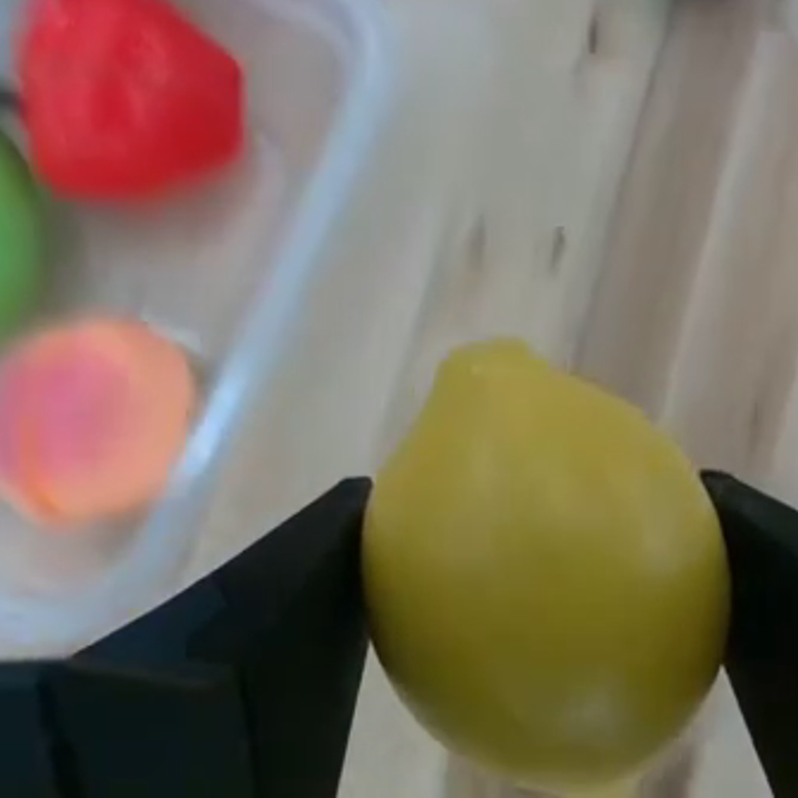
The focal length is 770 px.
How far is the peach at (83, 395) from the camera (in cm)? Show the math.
Physical size ~ 5.1 cm
Endpoints: (65, 322), (114, 518)
Apparent size = sqrt((114 - 65)**2 + (518 - 322)**2) = 202 px
Distance = focal length * physical size / apparent size = 770 * 5.1 / 202 = 19.4 cm
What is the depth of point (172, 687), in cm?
5.1
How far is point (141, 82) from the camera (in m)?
0.191
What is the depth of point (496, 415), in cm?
8.6
